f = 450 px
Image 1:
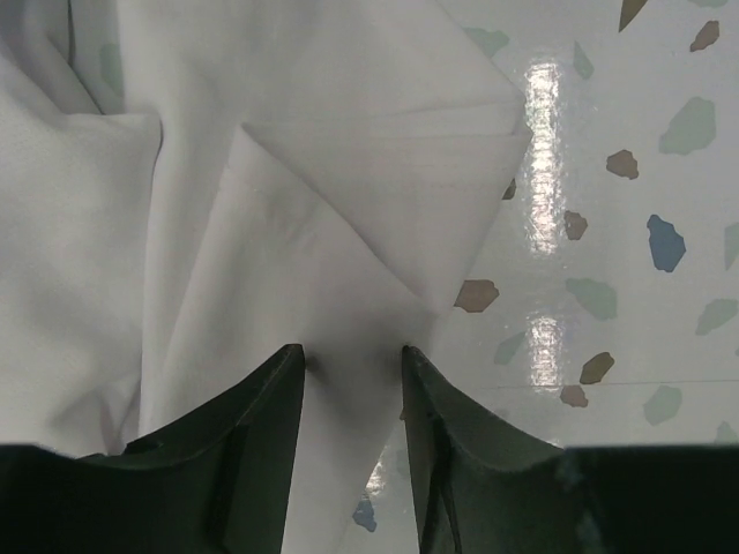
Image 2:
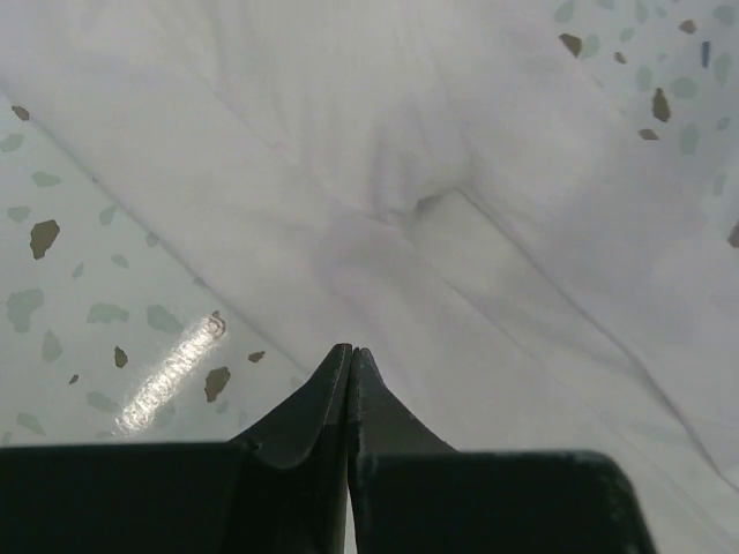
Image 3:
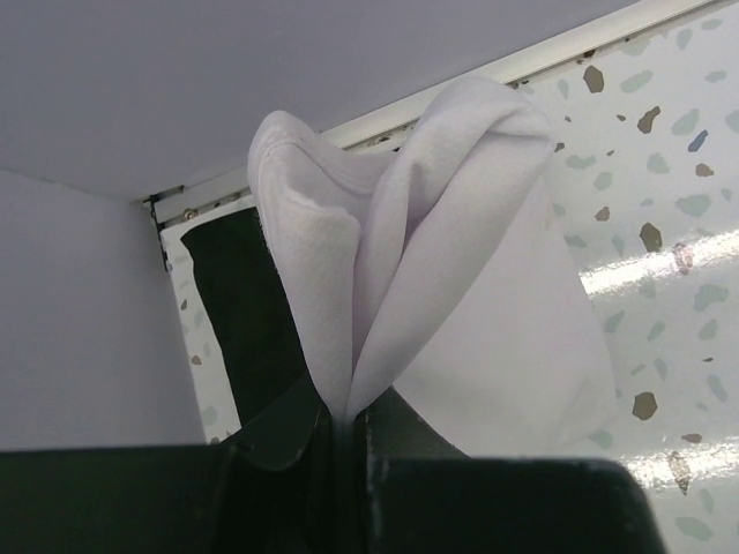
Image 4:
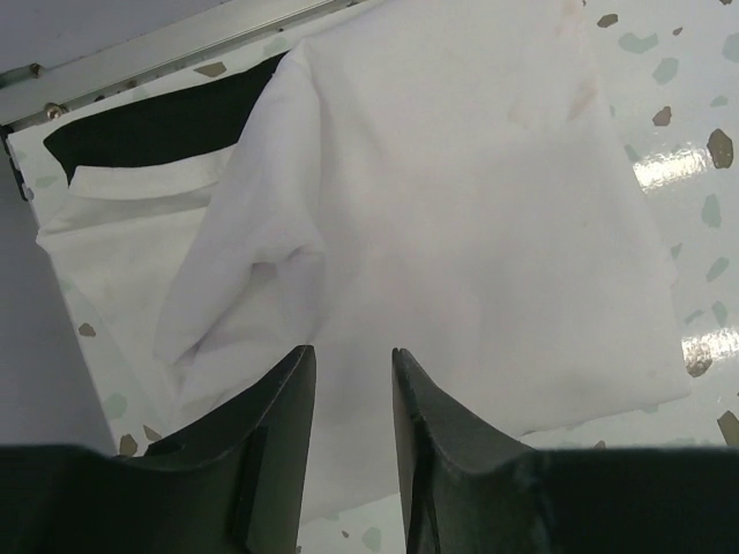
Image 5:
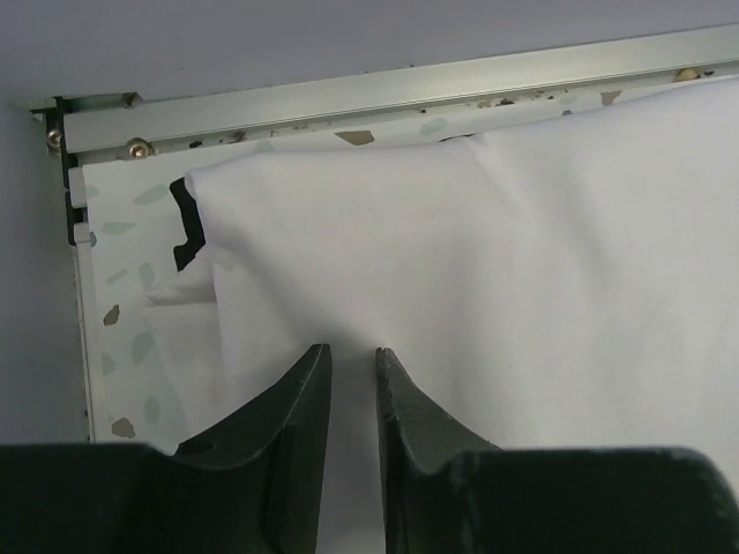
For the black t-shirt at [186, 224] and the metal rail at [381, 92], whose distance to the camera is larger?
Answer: The metal rail is farther.
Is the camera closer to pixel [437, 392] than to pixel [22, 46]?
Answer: yes
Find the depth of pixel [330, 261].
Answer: 5.9 inches.
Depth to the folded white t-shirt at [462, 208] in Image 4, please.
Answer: Approximately 7.6 inches.
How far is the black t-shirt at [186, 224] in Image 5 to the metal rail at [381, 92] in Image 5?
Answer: Somewhere around 5.2 inches.
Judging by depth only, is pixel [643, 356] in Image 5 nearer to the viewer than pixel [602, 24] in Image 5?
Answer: yes
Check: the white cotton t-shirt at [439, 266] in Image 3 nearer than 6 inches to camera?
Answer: yes
